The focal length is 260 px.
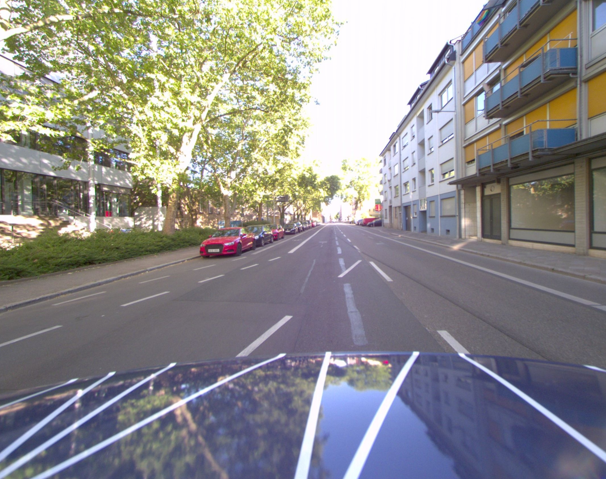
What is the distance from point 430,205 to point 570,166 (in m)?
13.6

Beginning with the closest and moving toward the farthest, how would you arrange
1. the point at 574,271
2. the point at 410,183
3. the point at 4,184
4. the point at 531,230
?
1. the point at 574,271
2. the point at 531,230
3. the point at 4,184
4. the point at 410,183

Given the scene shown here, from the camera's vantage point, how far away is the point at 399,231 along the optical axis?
29622mm

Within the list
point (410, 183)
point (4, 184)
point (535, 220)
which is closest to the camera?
point (535, 220)

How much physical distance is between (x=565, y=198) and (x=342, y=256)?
11390 mm

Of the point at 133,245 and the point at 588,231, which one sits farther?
the point at 133,245

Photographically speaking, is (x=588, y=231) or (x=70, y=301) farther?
(x=588, y=231)

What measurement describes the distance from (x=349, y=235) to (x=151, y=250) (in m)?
17.3

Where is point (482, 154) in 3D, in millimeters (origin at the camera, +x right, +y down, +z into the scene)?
(10392, -4894, 13597)

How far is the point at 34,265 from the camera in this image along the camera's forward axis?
355 inches

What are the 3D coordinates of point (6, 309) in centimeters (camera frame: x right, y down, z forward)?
(-624, 145, 633)

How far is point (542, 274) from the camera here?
714cm

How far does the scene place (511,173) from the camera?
36.8ft

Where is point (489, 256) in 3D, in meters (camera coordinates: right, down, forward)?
(7.88, 0.69, 10.16)

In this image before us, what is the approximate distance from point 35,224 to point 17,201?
6166 mm

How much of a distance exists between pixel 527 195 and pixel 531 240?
8.60 ft

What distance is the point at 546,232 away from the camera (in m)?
9.56

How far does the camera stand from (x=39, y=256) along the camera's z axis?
9350 mm

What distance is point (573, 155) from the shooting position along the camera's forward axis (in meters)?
7.61

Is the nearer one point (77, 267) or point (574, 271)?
point (574, 271)

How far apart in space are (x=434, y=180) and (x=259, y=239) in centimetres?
1636

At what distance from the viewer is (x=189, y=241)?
1659 centimetres

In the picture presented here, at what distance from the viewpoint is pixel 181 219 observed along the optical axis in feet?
142
